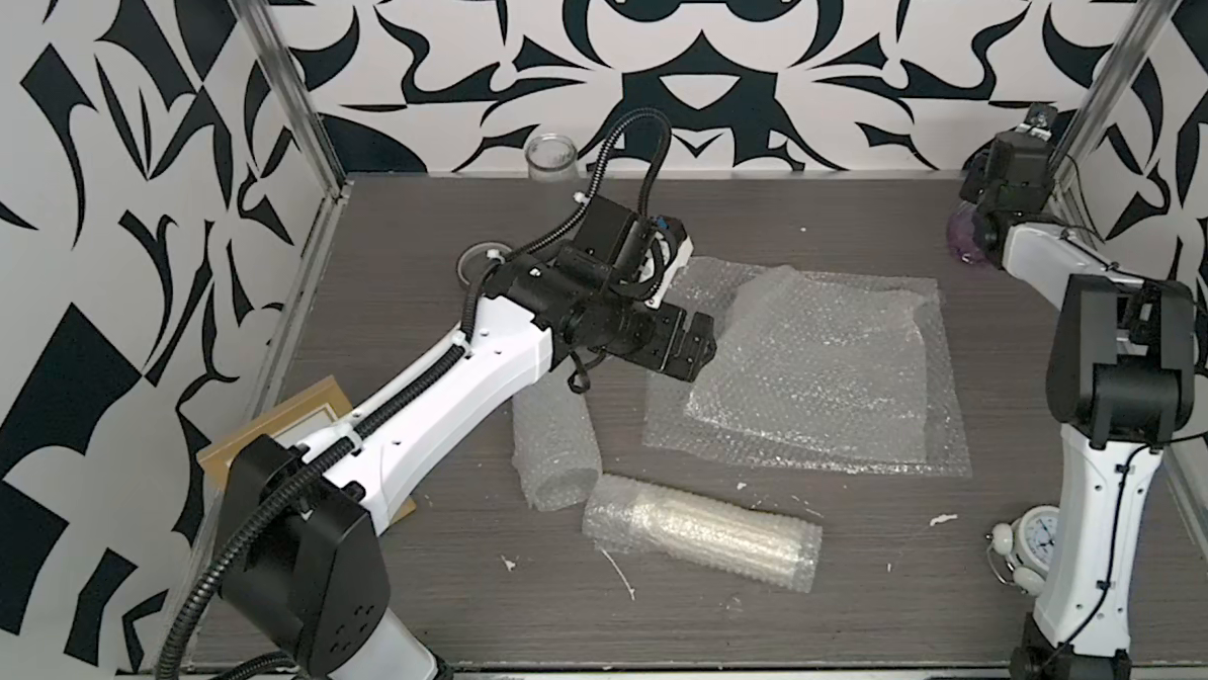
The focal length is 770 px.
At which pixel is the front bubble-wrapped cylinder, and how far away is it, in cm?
(633, 518), 83.2 cm
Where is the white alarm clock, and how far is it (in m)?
(1010, 543), 0.833 m
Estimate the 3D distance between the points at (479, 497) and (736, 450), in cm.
31.0
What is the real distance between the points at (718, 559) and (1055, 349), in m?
0.398
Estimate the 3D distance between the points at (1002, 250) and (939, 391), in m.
0.234
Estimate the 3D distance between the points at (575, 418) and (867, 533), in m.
0.361
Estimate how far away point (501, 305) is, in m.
0.564
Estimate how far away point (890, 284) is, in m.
1.088
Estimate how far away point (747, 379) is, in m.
0.979
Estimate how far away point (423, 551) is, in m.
0.872
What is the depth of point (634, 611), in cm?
82.9
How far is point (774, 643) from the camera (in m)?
0.807
